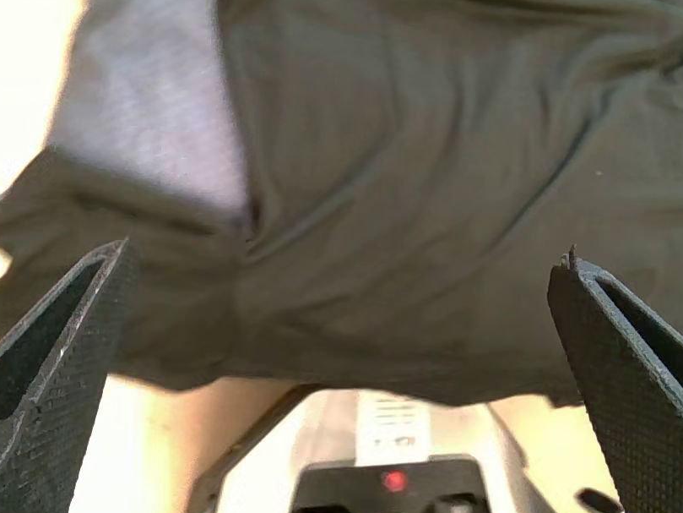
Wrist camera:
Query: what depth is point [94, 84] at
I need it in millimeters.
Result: approximately 342 millimeters
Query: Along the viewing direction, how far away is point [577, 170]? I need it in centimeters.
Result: approximately 42.3 centimeters
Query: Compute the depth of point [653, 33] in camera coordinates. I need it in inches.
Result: approximately 18.2 inches
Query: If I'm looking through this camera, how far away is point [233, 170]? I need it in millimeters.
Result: approximately 336 millimeters
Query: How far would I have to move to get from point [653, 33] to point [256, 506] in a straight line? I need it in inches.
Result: approximately 24.5 inches
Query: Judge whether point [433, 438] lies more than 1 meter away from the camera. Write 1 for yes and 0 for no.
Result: 0
